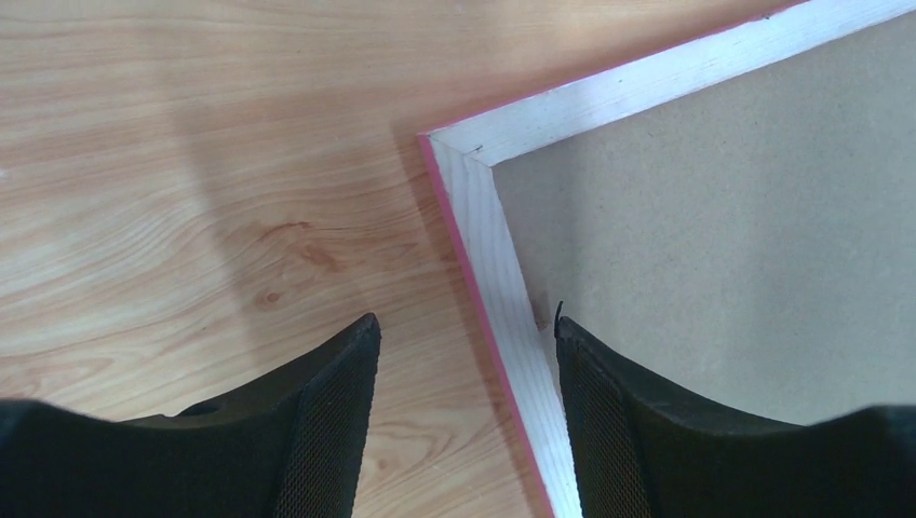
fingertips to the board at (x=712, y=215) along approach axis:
3.7 centimeters
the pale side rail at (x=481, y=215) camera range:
13.2 centimeters
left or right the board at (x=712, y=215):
Right
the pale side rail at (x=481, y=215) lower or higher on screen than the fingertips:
Higher
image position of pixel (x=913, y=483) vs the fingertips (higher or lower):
Lower
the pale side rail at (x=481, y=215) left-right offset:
Right by 0.5 centimeters
